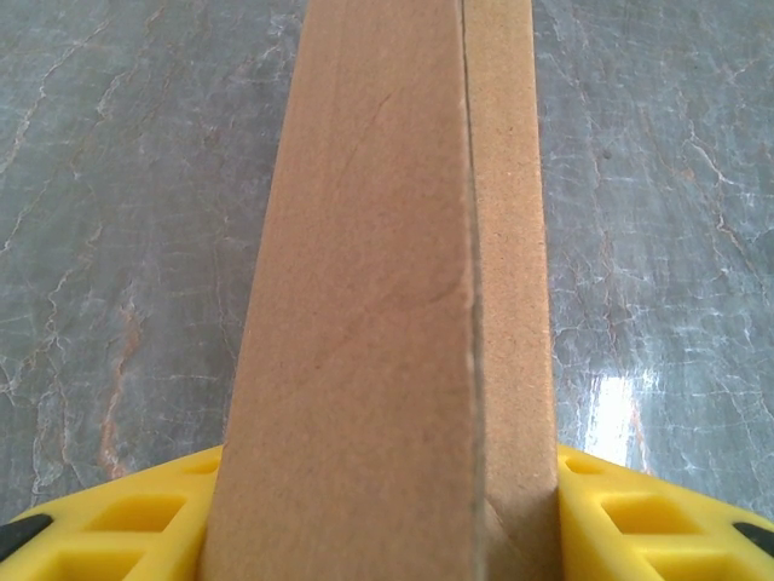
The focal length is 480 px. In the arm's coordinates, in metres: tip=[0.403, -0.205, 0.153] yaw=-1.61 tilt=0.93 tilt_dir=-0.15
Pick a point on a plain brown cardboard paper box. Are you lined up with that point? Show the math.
Plain brown cardboard paper box: pixel (399, 314)
Where the gripper would land, going straight down: (387, 467)
Gap right in the picture ≈ -0.004 m
Gap up in the picture ≈ 0.015 m
Picture right, in the arm's axes = (cos(yaw), sin(yaw)) = (cos(-1.61), sin(-1.61)) = (-0.039, -0.999)
Picture up, in the arm's axes = (-sin(yaw), cos(yaw)) = (0.999, -0.039)
Move = gap right × picture right + gap up × picture up = -0.004 × (-0.039, -0.999) + 0.015 × (0.999, -0.039) = (0.015, 0.003) m
Goal = tip + move = (0.403, -0.205) + (0.015, 0.003) = (0.418, -0.202) m
Length of the move = √(0.015² + 0.003²) = 0.015 m
Lined up (within 0.02 m)? 0.015 < 0.02, so yes
